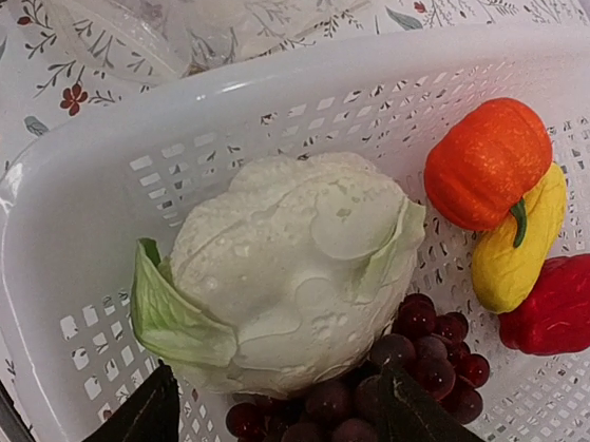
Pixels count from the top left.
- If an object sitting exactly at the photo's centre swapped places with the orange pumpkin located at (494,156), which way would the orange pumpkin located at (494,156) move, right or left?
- Left
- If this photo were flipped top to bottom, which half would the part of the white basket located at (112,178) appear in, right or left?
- Left
